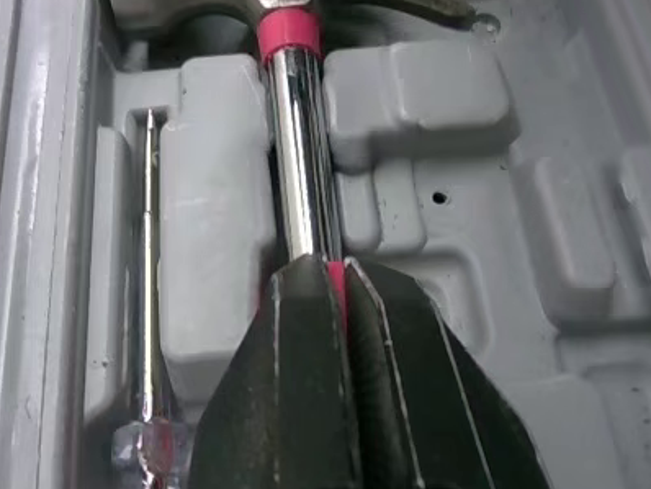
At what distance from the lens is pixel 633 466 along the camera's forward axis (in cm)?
10.5

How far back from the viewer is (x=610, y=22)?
125 millimetres

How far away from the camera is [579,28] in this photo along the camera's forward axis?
0.14 metres

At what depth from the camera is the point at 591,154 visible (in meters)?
0.13

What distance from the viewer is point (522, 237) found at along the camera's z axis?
120 millimetres

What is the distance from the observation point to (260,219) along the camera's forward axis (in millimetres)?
110

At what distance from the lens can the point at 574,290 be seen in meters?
0.11

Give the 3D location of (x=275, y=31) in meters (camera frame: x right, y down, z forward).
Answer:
(-0.010, -0.041, 0.124)

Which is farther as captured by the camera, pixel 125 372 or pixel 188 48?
pixel 188 48

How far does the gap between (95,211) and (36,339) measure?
24mm

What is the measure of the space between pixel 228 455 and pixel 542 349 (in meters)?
0.07

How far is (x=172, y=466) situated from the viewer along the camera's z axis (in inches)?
3.94

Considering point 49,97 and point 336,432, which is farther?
point 49,97

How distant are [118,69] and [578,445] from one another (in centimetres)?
10.9

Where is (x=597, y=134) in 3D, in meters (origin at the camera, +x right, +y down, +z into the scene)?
(0.053, -0.021, 0.127)

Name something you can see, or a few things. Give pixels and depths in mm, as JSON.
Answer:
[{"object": "case", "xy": [561, 195], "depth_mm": 114}, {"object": "hammer", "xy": [291, 97], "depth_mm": 119}]

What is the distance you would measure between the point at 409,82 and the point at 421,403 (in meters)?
0.07
